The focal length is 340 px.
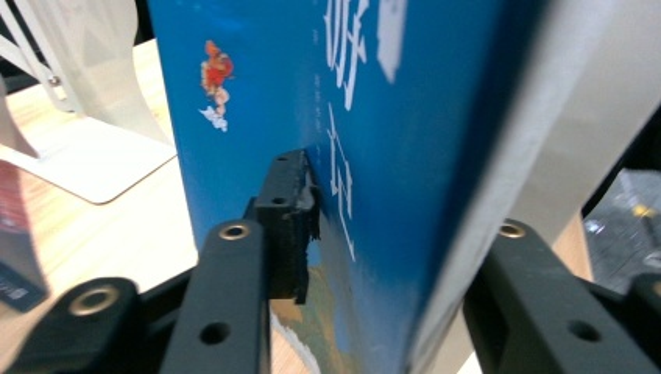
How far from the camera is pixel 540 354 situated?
49 millimetres

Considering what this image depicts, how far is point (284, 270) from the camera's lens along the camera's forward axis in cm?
8.4

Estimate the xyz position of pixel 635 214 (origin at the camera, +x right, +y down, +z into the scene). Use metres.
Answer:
(1.121, 0.100, 1.235)

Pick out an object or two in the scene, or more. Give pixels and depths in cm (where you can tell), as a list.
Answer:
- bookend (86,156): 30.6 cm
- blue book (374,117)

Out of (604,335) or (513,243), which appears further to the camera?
(513,243)

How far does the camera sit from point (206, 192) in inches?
7.02

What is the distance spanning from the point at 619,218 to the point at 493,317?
5.055 ft

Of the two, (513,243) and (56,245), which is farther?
(56,245)

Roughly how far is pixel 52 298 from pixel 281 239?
0.208 metres

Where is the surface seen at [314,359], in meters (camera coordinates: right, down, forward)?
(-0.008, 0.085, 0.166)

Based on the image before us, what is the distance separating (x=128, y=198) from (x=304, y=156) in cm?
22.1

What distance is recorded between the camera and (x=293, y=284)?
8.5 cm

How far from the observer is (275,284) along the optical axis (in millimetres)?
84

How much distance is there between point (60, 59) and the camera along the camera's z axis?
314 millimetres

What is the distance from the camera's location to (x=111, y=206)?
0.263 m

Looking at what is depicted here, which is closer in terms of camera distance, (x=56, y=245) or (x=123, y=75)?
(x=56, y=245)

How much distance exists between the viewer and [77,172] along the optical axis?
0.946 ft

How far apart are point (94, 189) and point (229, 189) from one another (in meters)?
0.179
